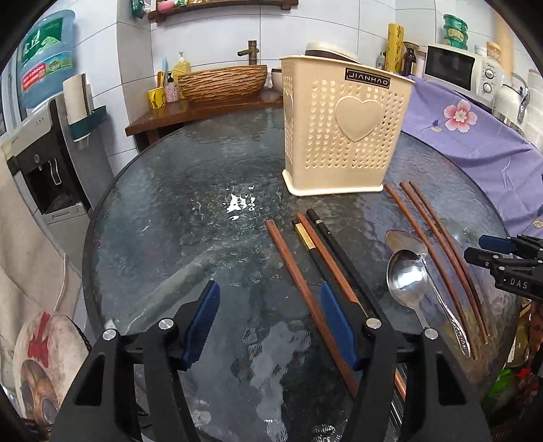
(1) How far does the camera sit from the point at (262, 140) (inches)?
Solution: I'd say 14.8 in.
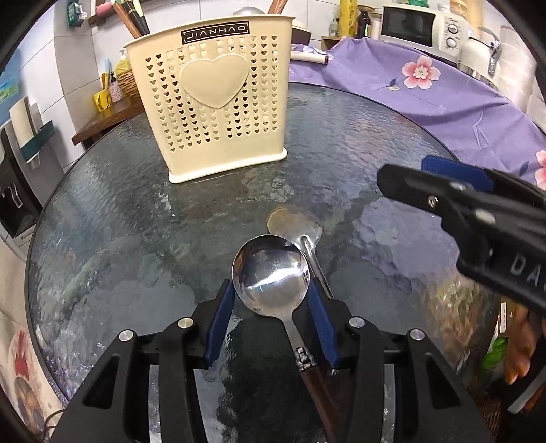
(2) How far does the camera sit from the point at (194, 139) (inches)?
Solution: I'd say 6.9 in.
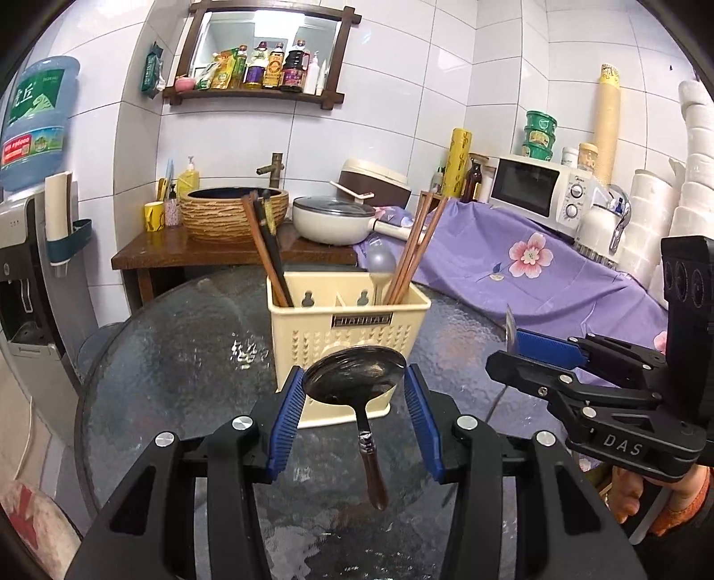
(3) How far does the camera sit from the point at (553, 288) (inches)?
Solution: I'd say 25.6 in.
